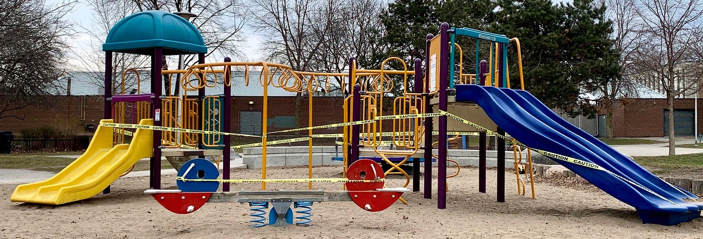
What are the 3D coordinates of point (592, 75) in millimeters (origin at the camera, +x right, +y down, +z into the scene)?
(10190, -1870, 25656)

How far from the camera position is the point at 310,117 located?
1102cm

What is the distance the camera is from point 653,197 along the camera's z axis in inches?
284

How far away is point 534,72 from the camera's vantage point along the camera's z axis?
25.3m

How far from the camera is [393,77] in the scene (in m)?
29.4

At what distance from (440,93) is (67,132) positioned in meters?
26.3

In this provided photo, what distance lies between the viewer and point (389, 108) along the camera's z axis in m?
31.1

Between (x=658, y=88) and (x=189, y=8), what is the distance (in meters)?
21.6

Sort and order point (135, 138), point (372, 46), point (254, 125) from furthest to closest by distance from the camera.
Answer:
point (254, 125)
point (372, 46)
point (135, 138)

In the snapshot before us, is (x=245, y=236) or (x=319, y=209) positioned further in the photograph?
(x=319, y=209)

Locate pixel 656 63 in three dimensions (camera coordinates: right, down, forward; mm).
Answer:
(11195, -2065, 22250)

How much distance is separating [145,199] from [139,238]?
3.69m

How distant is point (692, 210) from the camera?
696 cm

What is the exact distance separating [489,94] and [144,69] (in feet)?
78.4

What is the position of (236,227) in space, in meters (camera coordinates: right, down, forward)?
(-1.27, 1.20, 6.71)

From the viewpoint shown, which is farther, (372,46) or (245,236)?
(372,46)

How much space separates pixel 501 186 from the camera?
9.52m

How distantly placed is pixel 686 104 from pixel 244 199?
48330 mm

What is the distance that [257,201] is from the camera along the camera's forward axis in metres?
6.43

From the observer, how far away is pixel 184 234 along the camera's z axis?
6.34 meters

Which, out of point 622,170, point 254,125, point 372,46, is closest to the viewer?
point 622,170

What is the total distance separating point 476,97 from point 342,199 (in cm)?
272

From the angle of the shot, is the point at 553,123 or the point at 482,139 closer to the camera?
the point at 553,123
